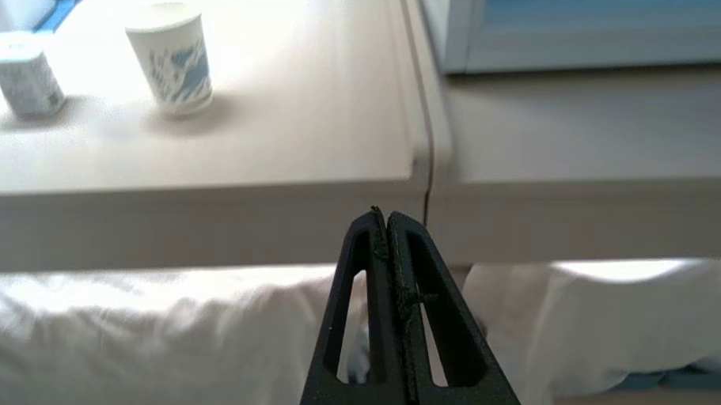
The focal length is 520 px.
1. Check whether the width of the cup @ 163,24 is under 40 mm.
No.
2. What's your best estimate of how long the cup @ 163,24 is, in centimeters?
~9.6 cm.
